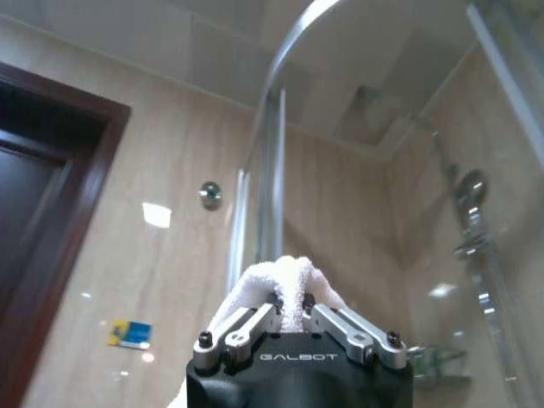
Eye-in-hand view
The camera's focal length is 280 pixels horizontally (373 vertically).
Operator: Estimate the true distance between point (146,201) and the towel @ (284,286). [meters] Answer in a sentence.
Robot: Measured point to point, point (146,201) and the towel @ (284,286) are 1.08 metres apart.
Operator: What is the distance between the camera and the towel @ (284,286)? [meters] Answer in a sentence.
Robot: From where the picture was taken, the towel @ (284,286) is about 0.21 metres away.
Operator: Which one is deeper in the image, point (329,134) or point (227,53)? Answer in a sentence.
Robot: Of point (227,53) and point (329,134), the camera is farther from point (329,134).
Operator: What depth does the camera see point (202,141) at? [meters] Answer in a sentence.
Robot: The range from the camera to point (202,141) is 1.37 metres.
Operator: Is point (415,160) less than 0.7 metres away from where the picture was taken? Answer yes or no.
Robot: no
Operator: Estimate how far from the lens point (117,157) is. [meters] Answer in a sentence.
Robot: Along the camera's viewing axis, point (117,157) is 1.19 metres out.
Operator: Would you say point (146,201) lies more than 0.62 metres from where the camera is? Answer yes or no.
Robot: yes
